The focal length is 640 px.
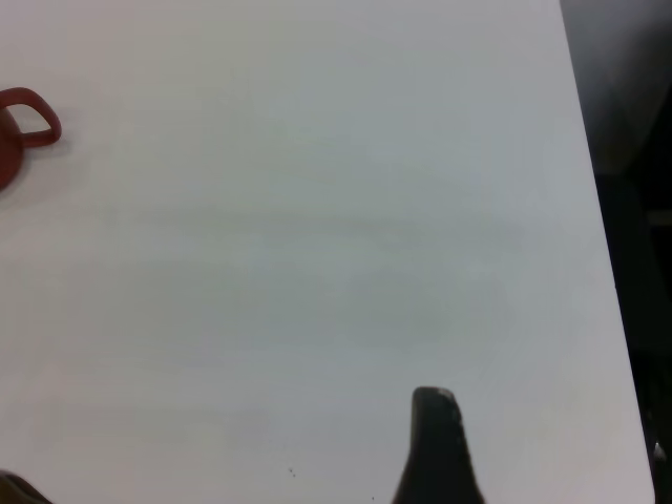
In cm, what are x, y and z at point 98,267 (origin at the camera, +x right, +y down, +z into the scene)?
(-18.6, 0.8, 51.6)

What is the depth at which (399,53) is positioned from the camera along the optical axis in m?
0.629

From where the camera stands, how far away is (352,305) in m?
0.502

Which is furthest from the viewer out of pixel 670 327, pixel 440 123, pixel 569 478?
pixel 670 327

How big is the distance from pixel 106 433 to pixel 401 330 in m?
0.227

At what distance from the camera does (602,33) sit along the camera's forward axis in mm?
959

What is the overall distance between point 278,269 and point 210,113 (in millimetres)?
175

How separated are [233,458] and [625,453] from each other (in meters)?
0.274

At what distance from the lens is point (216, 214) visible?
54.0 centimetres

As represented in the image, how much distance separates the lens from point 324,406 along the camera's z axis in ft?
1.524

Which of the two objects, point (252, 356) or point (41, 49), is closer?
point (252, 356)

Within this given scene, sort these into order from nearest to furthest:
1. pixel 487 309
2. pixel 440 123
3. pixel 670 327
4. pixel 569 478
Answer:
pixel 569 478 < pixel 487 309 < pixel 440 123 < pixel 670 327

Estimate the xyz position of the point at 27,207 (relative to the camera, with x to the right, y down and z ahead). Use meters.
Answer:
(-0.254, -0.042, 0.542)

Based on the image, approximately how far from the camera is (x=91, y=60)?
2.038 ft

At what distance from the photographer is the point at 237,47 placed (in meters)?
0.631

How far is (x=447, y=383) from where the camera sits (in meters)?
0.473

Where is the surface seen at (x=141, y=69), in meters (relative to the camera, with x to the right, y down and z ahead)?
(-0.181, -0.180, 0.616)

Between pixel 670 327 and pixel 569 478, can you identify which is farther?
pixel 670 327

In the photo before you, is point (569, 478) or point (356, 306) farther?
point (356, 306)

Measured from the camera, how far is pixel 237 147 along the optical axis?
57.4 cm

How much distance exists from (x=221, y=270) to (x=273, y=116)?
0.539ft

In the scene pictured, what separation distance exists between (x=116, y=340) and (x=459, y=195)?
30.4cm

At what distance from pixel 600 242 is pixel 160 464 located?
384 mm
